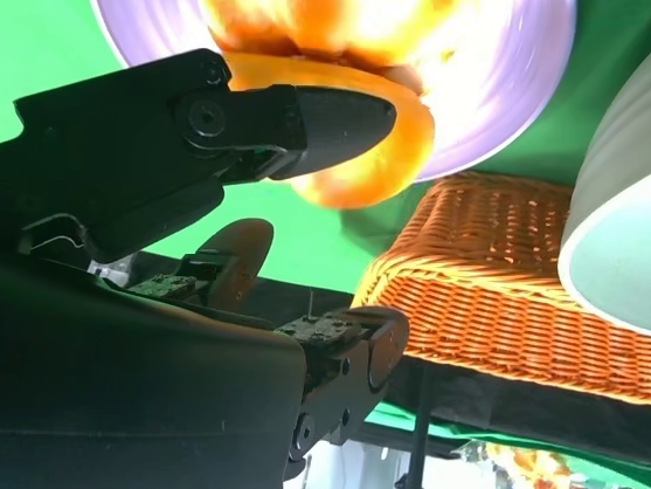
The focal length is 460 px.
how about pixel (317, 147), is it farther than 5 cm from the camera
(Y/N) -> Y
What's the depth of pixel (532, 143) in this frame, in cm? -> 24.3 cm
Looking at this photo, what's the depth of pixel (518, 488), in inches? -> 33.5 in
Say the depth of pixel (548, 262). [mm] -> 227 mm
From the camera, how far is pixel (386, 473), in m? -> 1.409 m
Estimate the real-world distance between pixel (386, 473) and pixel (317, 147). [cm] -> 151.3 cm
